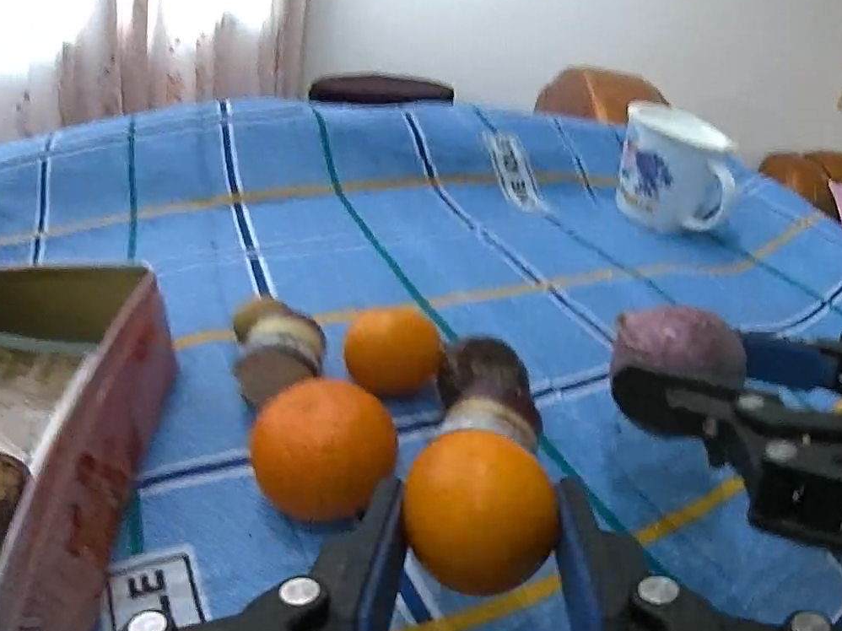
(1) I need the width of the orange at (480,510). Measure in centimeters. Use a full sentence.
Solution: The span of the orange at (480,510) from edge to edge is 3.6cm.
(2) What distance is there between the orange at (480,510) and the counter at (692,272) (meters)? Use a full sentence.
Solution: The distance of the orange at (480,510) from the counter at (692,272) is about 0.322m.
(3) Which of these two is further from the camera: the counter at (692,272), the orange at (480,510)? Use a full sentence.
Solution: Of the pair the counter at (692,272) and the orange at (480,510), the one farther out is the counter.
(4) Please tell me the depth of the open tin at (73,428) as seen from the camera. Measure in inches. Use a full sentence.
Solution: The open tin at (73,428) sits 4.4in from the camera.
